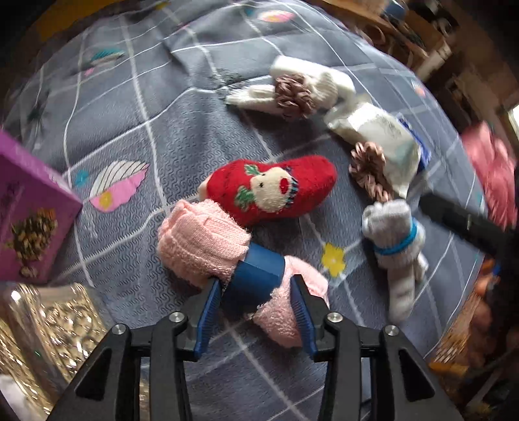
With a horizontal ruler's zero at the left edge of the photo, which has the smaller reading, the brown scrunchie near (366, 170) or the red knitted sock near (253, 192)?
=> the red knitted sock
If the brown scrunchie were stacked directly on top of the red knitted sock near (253, 192), which way would the brown scrunchie have to shift sideways in the image: left or right?
=> left
